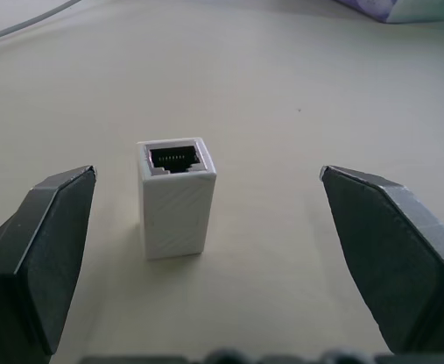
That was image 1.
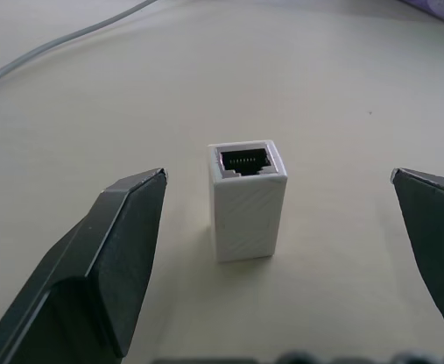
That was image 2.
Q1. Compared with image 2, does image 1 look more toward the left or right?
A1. right

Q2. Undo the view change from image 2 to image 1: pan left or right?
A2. left

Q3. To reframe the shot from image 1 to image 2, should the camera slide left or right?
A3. left

